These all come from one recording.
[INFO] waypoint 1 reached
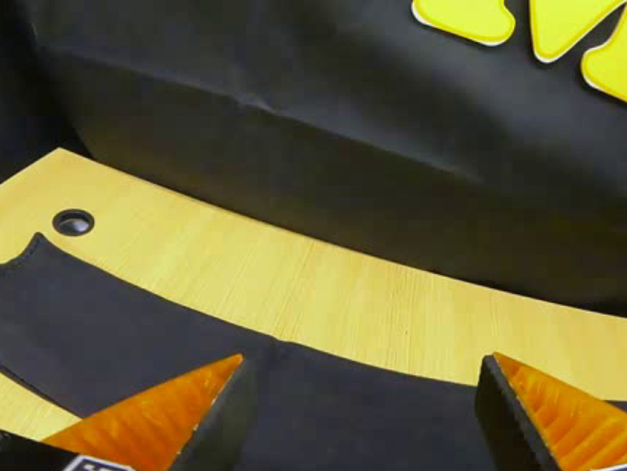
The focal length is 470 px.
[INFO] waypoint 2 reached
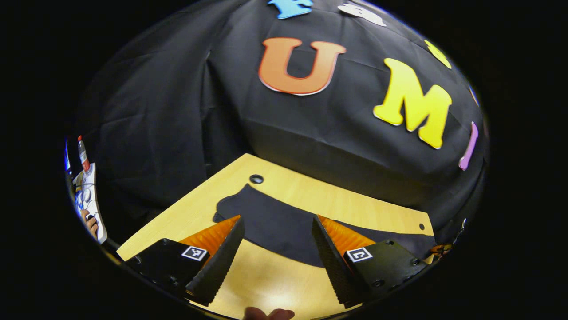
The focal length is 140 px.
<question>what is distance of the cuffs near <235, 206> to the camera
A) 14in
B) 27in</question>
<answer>A</answer>
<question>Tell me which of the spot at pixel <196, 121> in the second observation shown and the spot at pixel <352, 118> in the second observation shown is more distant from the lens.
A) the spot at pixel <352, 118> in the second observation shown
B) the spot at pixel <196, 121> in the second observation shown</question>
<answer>B</answer>
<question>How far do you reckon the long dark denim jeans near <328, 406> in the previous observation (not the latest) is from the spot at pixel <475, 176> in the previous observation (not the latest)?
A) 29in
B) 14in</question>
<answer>B</answer>
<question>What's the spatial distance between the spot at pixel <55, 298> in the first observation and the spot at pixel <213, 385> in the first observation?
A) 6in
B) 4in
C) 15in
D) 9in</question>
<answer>C</answer>
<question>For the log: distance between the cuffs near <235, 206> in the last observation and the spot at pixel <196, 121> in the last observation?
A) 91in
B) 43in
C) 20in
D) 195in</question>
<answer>C</answer>
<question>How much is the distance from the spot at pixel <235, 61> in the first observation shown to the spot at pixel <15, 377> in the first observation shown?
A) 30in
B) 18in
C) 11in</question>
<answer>B</answer>
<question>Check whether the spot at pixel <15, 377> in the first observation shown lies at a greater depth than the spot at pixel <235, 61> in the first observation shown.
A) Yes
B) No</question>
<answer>B</answer>
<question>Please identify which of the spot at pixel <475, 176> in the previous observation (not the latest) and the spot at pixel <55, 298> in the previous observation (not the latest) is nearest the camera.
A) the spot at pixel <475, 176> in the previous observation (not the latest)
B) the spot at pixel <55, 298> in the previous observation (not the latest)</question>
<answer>B</answer>
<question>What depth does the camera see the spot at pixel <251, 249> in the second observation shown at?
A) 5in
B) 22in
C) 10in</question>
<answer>C</answer>
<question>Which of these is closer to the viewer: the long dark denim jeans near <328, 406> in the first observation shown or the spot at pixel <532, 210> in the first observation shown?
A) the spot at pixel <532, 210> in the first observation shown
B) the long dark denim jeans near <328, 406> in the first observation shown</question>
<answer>B</answer>
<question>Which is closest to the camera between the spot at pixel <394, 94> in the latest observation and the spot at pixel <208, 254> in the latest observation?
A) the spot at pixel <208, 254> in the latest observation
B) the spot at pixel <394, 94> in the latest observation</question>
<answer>A</answer>
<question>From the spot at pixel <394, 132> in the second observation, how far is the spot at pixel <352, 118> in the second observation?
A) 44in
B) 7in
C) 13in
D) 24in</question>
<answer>B</answer>
